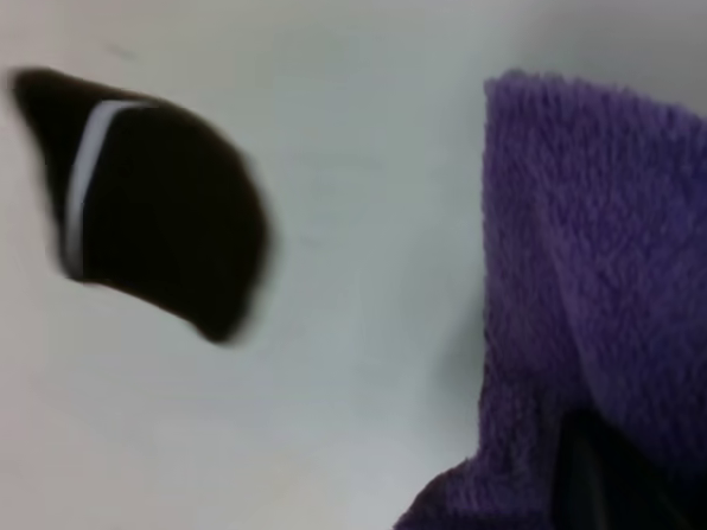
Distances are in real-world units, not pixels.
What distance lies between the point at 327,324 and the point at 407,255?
32 millimetres

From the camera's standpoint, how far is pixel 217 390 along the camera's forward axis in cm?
22.5

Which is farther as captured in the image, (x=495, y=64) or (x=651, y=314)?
(x=495, y=64)

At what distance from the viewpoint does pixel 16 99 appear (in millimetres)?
225

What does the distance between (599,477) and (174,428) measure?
0.523ft

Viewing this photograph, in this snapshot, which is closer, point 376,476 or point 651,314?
point 651,314

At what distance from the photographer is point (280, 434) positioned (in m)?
0.222

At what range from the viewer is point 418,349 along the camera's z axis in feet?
0.688

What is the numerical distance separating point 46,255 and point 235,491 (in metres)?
0.096

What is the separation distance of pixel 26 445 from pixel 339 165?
0.143 metres

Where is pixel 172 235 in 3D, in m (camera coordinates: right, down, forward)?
(-0.055, -0.009, 0.220)

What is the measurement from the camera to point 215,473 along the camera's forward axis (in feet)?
0.751

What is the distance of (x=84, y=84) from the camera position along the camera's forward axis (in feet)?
0.718

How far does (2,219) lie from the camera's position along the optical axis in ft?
0.760

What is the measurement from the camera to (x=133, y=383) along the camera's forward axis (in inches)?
9.08

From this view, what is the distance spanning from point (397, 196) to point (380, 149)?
14mm

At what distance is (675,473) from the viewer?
0.375ft

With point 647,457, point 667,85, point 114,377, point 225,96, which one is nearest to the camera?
point 647,457

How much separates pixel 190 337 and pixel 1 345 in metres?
0.067

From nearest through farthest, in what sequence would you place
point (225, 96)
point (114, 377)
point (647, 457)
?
point (647, 457), point (225, 96), point (114, 377)

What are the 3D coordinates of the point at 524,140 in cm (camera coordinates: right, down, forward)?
(3.0, -2.2, 12.7)

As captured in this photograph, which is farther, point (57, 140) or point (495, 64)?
point (57, 140)

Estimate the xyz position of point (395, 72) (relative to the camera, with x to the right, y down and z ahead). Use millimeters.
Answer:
(12, -53, 199)
